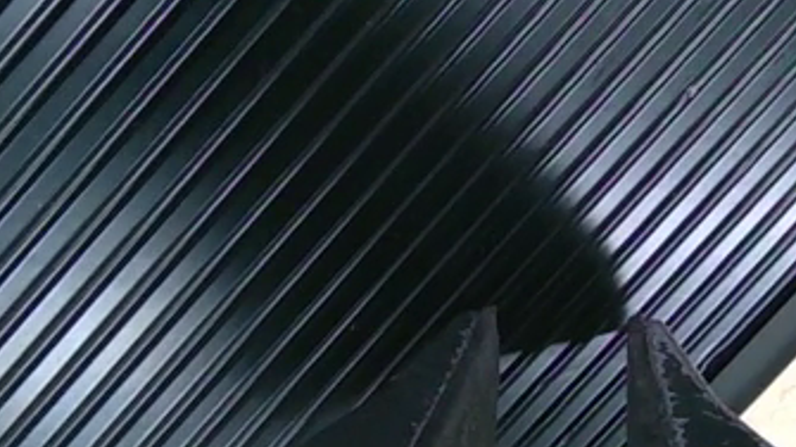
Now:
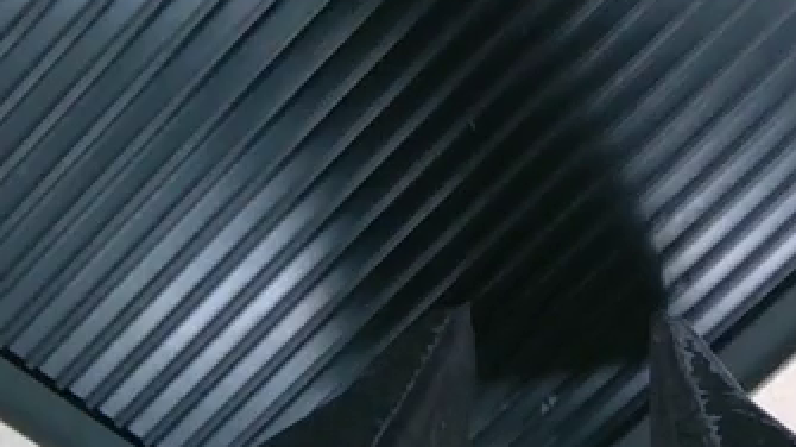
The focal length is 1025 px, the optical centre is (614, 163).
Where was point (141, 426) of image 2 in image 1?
out of view
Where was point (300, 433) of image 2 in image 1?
on the gripper
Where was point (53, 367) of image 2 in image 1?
out of view
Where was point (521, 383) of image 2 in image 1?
out of view
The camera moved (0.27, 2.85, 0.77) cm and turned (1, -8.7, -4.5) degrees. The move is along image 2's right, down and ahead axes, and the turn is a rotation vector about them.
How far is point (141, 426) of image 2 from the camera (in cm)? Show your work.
In image 1: out of view, so can't triangulate
Depth ≈ 15.1 cm
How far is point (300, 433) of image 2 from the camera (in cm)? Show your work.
In image 1: it moves with the camera, so can't triangulate
Depth ≈ 9.7 cm
